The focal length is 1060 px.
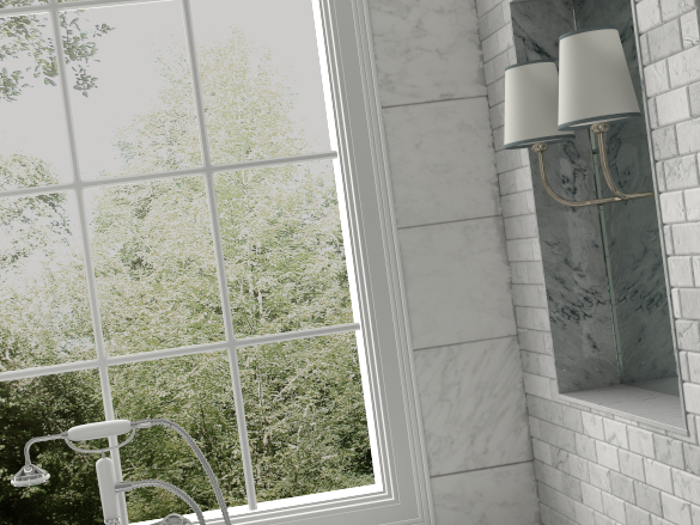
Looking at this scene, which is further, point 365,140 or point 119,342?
point 119,342

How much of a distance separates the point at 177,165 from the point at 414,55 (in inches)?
202

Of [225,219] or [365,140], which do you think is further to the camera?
[225,219]

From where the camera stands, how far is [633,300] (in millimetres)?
2882

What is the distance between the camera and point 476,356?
10.6ft

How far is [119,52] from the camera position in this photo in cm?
803

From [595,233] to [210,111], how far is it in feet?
18.2

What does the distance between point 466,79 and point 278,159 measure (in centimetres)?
62

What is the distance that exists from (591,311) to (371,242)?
0.66 metres

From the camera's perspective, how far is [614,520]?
8.99 ft

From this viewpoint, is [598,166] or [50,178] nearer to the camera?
[598,166]

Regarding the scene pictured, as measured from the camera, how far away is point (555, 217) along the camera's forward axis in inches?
117

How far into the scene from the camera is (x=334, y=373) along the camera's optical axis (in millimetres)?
8320

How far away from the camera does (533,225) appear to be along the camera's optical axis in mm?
3016

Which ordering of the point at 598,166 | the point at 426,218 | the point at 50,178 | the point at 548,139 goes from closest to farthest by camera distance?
the point at 548,139, the point at 598,166, the point at 426,218, the point at 50,178

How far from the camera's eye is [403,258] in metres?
3.19

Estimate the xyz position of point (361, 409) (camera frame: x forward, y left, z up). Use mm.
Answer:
(8357, -91, -1160)

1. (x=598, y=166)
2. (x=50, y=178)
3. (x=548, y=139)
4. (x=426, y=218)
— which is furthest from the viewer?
(x=50, y=178)

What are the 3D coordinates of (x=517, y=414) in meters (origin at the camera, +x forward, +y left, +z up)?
(3.25, -0.51, -0.46)

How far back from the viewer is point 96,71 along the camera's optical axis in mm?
7993

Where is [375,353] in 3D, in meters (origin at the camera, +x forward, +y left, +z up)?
(3.16, -0.07, -0.27)

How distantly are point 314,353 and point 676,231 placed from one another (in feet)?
20.3

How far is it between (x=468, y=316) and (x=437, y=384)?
0.74 feet
